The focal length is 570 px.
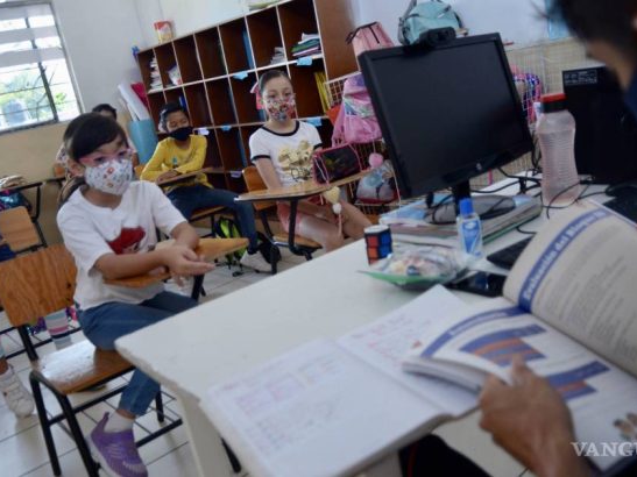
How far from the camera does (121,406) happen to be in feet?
5.71

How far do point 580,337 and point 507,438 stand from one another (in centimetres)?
22

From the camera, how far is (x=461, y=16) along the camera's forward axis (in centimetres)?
315

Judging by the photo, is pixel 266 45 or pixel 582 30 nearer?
pixel 582 30

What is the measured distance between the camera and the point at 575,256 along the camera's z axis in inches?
31.2

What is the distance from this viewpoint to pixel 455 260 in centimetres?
109

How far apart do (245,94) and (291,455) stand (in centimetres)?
462

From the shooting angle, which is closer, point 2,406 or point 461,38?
point 461,38

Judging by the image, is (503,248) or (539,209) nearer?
(503,248)

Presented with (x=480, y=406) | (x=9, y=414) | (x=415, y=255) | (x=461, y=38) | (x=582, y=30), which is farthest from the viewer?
(x=9, y=414)

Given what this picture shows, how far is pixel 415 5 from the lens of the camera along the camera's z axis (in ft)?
9.87

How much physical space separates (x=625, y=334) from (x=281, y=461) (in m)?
0.44

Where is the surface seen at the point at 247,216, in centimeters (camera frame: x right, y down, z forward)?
(-49, -15, 391)

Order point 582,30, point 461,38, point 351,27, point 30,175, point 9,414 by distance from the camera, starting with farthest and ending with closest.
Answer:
point 30,175 → point 351,27 → point 9,414 → point 461,38 → point 582,30

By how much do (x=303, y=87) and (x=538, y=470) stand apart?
378cm

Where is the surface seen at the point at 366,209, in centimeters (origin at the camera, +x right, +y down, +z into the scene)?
(31, -18, 367)

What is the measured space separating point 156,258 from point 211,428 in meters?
0.81

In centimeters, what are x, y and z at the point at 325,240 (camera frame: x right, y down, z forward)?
(3, 1, 274)

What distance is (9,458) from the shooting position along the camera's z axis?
2.24m

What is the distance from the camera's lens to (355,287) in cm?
112

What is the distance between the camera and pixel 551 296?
80 centimetres

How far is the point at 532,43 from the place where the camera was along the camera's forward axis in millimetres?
2482

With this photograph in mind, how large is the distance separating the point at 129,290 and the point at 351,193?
1.97m
